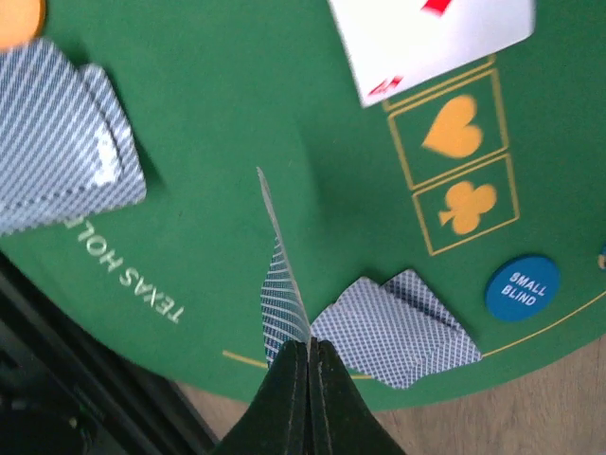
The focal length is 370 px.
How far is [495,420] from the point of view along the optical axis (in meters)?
0.299

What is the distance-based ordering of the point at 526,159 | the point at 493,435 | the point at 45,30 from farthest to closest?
the point at 493,435 → the point at 526,159 → the point at 45,30

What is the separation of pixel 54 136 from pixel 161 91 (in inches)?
1.97

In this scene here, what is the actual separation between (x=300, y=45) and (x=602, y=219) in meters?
0.207

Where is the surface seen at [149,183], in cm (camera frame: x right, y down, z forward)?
(-7.6, -2.2, 18.3)

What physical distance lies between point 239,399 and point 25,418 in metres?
0.124

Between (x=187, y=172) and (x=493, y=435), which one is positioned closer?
(x=187, y=172)

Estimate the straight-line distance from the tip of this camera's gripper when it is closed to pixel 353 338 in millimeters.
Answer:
147

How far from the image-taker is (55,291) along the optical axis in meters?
0.205

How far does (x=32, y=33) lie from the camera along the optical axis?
0.488ft

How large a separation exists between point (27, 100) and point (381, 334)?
22.1 cm

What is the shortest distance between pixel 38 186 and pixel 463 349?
0.261 m

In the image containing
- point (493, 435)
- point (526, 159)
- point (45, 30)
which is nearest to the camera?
point (45, 30)

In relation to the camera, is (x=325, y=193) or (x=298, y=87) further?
(x=325, y=193)

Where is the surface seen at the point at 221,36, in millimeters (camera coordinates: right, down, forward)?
(-35, -83, 159)

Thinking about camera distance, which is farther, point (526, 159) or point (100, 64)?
point (526, 159)

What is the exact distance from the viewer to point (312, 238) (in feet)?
0.678

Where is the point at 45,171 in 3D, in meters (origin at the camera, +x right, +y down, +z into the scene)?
(-0.116, -0.026, 0.167)

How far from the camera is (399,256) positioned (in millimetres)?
218

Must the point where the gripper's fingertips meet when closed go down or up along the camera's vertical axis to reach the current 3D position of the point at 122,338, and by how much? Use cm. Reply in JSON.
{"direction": "down", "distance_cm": 3.3}

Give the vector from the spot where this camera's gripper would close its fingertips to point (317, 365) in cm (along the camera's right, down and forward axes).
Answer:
(0.2, -0.5, -1.6)

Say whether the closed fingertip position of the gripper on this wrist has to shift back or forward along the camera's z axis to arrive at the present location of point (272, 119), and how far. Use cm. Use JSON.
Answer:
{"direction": "forward", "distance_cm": 8.1}

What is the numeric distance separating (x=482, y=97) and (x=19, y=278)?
0.264 metres

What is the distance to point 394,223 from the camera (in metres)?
0.208

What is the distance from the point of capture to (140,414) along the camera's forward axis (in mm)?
254

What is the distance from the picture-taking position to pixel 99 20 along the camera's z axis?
0.151 metres

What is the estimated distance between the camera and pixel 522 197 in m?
0.210
